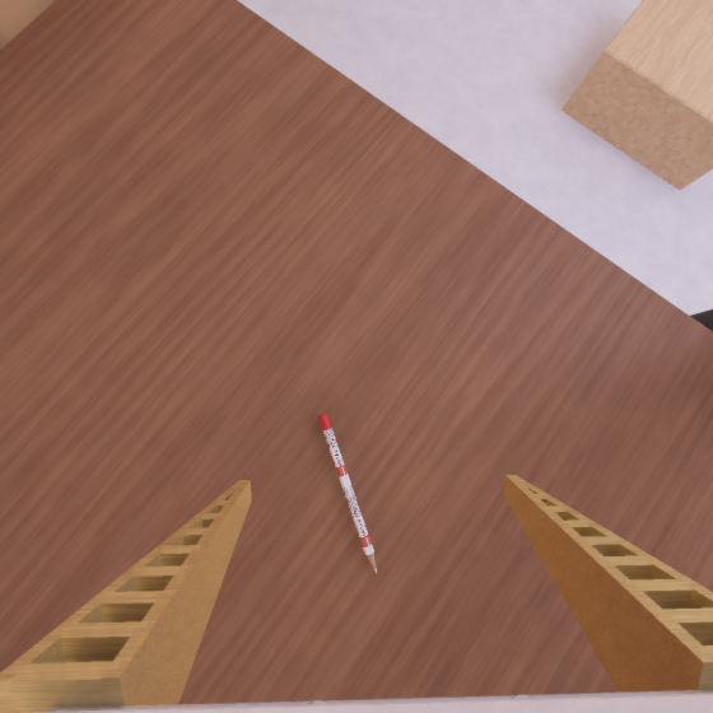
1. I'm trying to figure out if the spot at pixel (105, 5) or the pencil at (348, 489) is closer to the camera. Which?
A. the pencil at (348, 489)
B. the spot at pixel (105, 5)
A. the pencil at (348, 489)
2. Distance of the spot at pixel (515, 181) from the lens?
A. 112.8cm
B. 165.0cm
A. 112.8cm
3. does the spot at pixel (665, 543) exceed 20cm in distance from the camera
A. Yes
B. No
A. Yes
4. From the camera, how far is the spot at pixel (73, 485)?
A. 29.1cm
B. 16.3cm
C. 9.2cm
A. 29.1cm
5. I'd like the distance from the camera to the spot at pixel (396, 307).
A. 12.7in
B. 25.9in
A. 12.7in
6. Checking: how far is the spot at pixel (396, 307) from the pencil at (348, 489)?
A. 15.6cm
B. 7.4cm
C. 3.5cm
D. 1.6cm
A. 15.6cm
